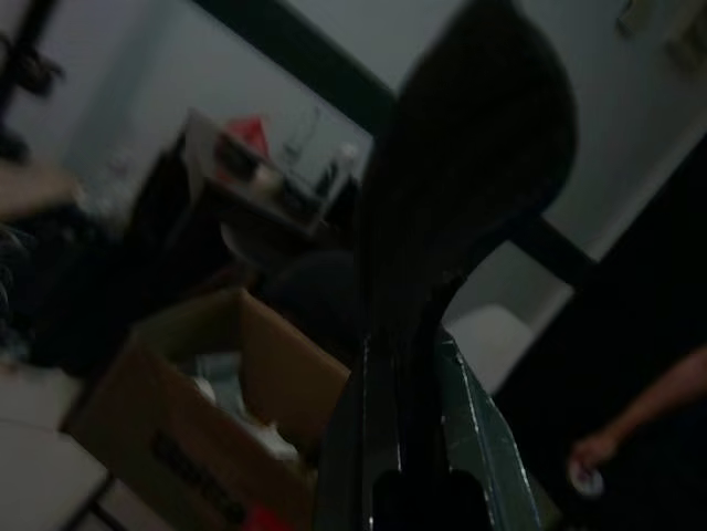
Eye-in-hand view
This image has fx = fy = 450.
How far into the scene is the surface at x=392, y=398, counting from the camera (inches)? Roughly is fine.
3 inches
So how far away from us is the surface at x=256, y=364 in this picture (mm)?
786 millimeters
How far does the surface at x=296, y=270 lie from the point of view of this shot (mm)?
923 millimeters
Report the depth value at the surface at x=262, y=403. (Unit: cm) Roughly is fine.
79 centimeters
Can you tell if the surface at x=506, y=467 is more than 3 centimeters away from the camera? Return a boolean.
true
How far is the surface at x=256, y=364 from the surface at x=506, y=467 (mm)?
761 millimeters
